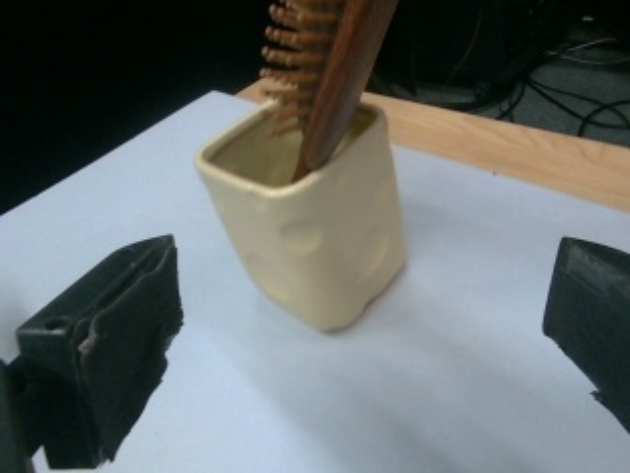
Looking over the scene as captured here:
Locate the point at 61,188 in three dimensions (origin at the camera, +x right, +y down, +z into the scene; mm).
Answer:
(-278, -53, 479)

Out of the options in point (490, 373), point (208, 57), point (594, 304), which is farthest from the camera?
point (208, 57)

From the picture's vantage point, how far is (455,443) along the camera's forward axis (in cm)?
20.0

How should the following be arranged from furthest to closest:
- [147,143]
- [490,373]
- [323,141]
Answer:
[147,143]
[490,373]
[323,141]

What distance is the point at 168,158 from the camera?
471 millimetres

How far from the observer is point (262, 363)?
256 mm

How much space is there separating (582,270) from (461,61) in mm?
1621

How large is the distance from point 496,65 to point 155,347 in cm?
164.1

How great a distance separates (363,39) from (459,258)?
173mm

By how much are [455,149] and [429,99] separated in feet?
4.171

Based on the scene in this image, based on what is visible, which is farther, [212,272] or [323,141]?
[212,272]

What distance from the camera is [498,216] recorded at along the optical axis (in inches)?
11.64

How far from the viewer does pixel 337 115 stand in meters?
0.165

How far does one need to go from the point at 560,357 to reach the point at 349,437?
0.369ft

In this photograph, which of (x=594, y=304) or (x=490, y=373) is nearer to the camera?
(x=594, y=304)

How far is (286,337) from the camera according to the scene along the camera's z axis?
0.266 metres

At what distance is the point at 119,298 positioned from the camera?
0.229ft

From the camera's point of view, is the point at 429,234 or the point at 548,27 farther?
the point at 548,27

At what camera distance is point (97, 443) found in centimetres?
6.6

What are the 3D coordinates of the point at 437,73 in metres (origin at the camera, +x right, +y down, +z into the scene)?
(0.445, -0.591, 1.577)

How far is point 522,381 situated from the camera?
0.697 feet

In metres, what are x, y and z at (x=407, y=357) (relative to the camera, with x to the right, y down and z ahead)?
(0.050, 0.065, 0.237)

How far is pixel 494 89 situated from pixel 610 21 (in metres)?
0.472
